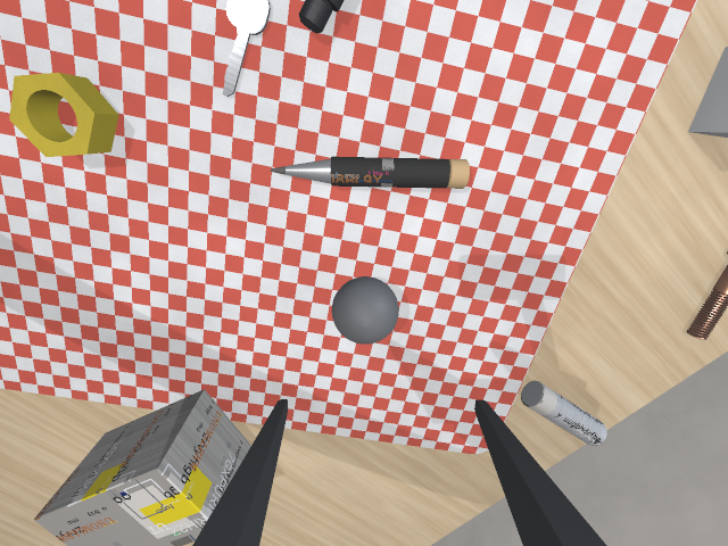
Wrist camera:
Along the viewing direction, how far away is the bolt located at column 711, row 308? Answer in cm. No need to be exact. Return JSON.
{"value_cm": 24}
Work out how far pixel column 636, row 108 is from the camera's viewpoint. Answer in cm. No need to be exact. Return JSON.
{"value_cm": 20}
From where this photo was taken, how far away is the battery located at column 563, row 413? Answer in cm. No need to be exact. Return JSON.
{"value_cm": 26}
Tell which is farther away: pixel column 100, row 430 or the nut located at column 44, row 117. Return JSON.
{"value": "pixel column 100, row 430"}
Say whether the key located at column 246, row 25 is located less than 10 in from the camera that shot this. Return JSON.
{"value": true}
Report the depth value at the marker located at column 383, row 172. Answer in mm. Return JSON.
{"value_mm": 199}
